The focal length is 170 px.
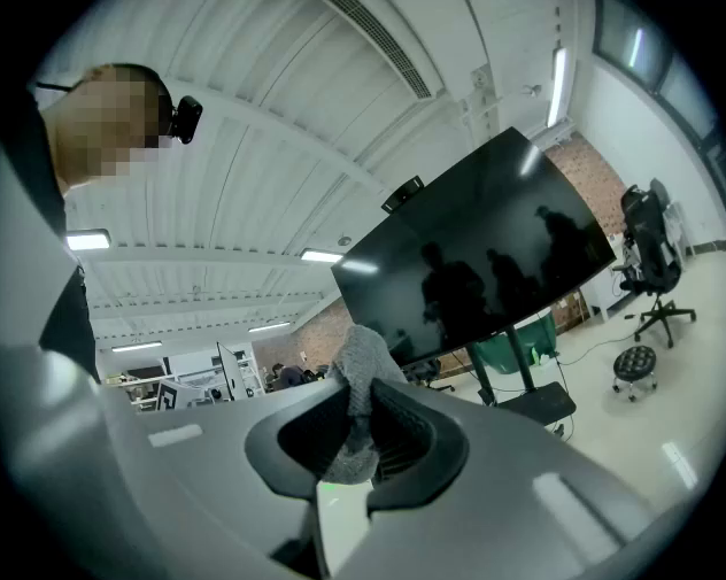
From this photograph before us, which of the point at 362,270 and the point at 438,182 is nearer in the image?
the point at 438,182

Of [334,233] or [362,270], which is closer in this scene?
[362,270]

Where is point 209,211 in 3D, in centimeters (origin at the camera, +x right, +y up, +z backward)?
(-164.3, 84.9, -142.1)

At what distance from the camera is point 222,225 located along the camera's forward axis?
1.660 meters

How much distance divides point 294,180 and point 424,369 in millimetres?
2763

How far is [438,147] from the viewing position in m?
1.829

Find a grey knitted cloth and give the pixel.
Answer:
(362, 369)

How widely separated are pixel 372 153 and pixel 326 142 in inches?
21.09

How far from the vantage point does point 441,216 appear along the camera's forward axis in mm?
710

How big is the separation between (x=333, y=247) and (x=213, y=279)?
217.8 cm

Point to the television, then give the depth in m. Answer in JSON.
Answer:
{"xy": [477, 263], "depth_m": 0.634}

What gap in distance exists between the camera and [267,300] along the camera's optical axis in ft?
12.140

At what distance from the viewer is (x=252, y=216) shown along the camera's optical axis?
1783 mm

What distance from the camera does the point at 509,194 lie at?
0.536 m

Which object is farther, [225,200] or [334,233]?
[334,233]

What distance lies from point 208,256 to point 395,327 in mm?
2417

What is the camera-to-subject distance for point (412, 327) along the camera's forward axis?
2.629ft

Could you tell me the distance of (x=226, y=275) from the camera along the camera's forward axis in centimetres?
246.1

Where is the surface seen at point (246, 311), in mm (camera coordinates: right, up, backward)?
(-3019, -556, -3996)
